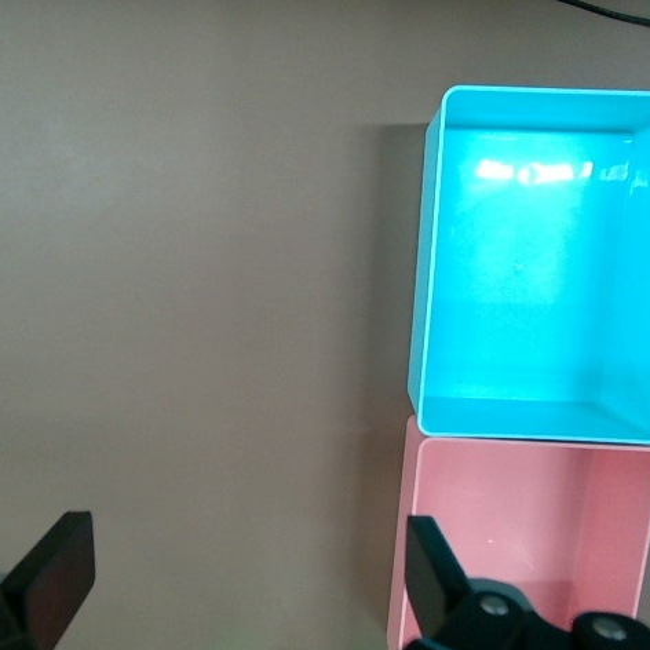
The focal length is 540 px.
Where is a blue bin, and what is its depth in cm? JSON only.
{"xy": [563, 196], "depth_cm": 57.3}
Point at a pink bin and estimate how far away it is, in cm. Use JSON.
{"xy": [551, 519], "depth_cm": 63.1}
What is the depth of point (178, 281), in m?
0.595
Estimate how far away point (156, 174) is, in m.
0.576
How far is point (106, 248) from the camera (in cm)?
59.0
